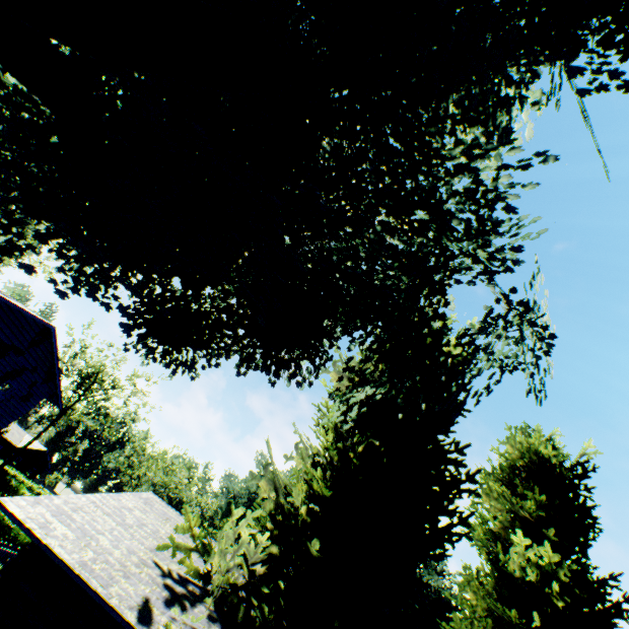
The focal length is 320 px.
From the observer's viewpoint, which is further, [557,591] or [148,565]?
[557,591]

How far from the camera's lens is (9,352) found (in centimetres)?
1803

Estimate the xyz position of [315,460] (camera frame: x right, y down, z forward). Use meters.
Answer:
(0.03, 5.14, 11.51)

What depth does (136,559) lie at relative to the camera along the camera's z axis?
797cm

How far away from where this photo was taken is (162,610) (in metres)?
6.81

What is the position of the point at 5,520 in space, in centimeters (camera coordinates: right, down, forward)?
(-2292, 1531, 2405)

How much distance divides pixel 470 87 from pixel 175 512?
15.5 meters

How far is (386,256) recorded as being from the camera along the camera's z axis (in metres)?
11.0

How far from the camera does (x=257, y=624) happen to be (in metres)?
7.79

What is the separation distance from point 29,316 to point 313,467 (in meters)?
17.5

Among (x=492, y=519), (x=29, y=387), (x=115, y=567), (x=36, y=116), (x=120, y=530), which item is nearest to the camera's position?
(x=115, y=567)

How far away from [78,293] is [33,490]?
6765 cm

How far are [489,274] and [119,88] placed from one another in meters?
17.4

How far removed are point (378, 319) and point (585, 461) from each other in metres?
21.1

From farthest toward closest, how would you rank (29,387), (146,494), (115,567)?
(29,387) > (146,494) > (115,567)

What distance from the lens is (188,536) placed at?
11.1 metres

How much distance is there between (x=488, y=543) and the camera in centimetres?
2126

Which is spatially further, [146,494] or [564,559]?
[564,559]

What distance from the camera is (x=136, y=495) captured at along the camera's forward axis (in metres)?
11.8

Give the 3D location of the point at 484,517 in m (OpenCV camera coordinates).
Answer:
(11.58, 13.81, 22.20)

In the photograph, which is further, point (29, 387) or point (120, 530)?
point (29, 387)

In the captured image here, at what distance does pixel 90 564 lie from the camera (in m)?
6.79

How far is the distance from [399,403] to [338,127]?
9872mm
